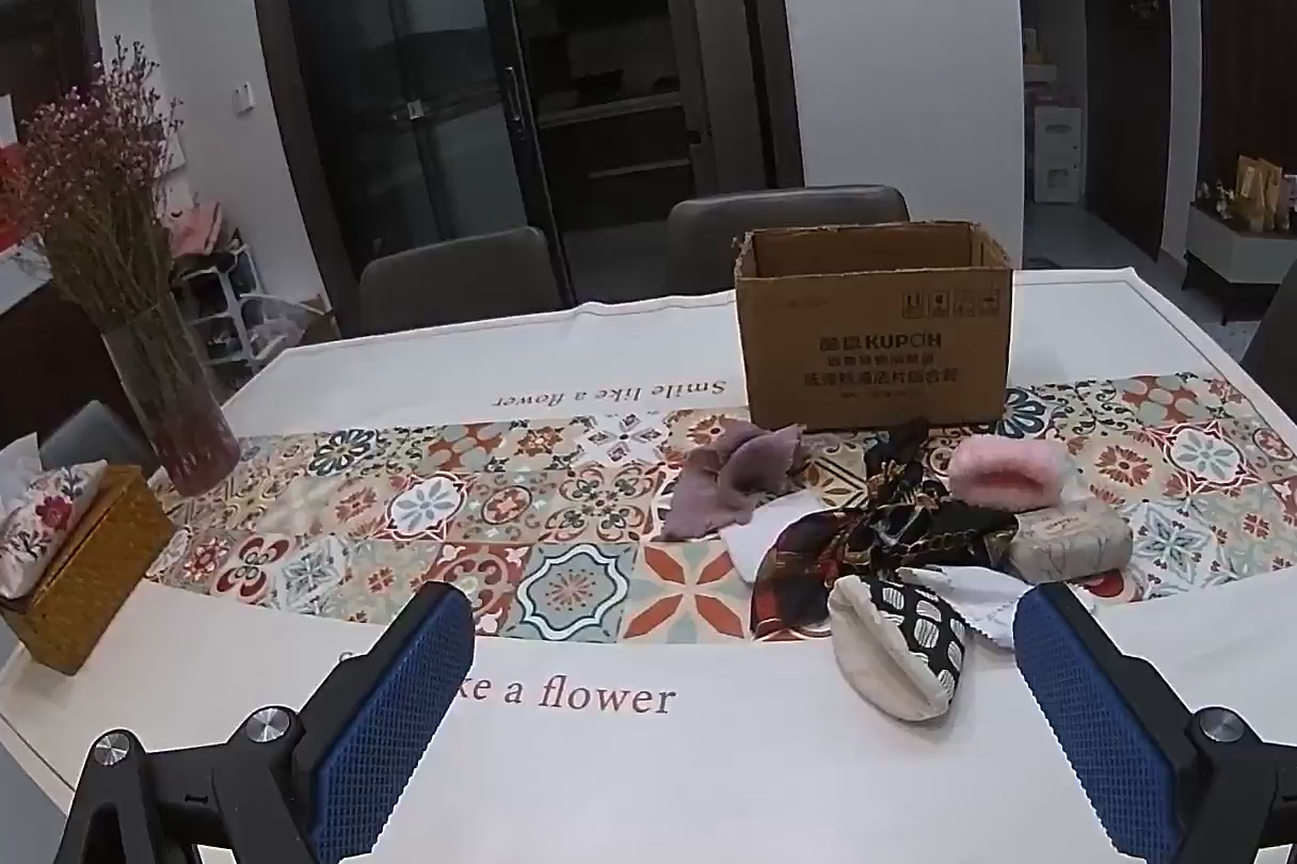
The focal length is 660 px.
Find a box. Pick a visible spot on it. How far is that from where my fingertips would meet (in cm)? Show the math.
Where the fingertips would meet: at (742, 572), depth ≈ 13.1 cm
Box: at (860, 323), depth ≈ 53.0 cm
Ahead = object depth − fingertip depth = 53.0 − 13.1 = 39.9 cm
Right of the fingertips ≈ 9.6 cm
Down from the fingertips ≈ -9.8 cm
Total distance = √(ahead² + right² + down²) = √(39.9² + 9.6² + (-9.8)²) = 42.2 cm
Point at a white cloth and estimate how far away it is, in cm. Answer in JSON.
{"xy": [748, 540], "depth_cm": 48.4}
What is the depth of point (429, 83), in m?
1.60
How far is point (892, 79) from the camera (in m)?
1.46
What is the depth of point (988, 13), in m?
1.33
